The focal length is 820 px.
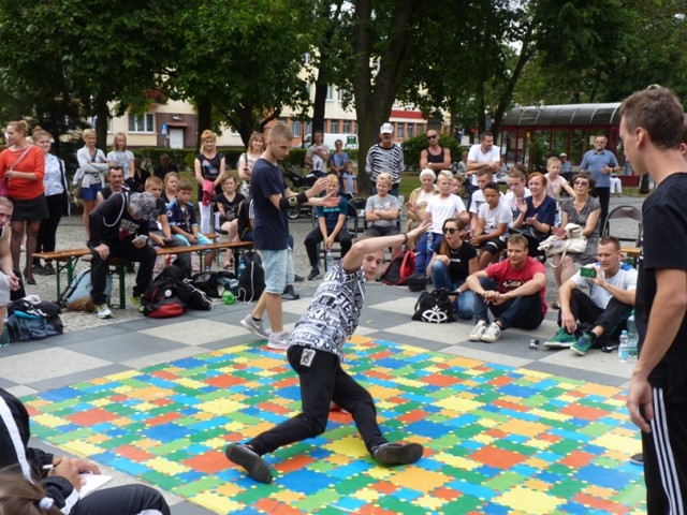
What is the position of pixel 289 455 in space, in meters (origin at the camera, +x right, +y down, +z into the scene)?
(-0.34, 1.24, 5.12)

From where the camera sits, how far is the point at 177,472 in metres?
4.81

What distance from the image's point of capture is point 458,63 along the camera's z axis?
23969 mm

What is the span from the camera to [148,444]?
524cm

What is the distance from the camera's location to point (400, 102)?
2967 centimetres

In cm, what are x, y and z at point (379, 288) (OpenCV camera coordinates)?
(47, 40, 1078)

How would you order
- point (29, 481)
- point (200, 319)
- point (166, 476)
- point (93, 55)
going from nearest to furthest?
1. point (29, 481)
2. point (166, 476)
3. point (200, 319)
4. point (93, 55)

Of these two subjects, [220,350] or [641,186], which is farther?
[641,186]

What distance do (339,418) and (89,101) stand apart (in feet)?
47.9

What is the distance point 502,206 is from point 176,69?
8947 millimetres

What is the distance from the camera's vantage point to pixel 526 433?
18.1 ft

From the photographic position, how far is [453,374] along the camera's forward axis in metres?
6.88

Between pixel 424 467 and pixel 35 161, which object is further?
pixel 35 161

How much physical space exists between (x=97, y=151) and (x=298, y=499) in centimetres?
984

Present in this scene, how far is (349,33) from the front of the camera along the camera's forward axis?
2072 centimetres

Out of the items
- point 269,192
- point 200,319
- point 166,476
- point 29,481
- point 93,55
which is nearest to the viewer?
point 29,481

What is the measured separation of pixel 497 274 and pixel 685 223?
551 centimetres

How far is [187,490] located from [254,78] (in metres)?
12.9

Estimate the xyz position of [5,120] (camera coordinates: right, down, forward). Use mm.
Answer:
(-8220, -3332, 19875)

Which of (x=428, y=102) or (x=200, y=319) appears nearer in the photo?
(x=200, y=319)

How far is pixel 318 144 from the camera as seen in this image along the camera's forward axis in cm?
1903

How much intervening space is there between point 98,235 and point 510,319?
4.42 metres

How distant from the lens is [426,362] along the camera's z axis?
23.9ft
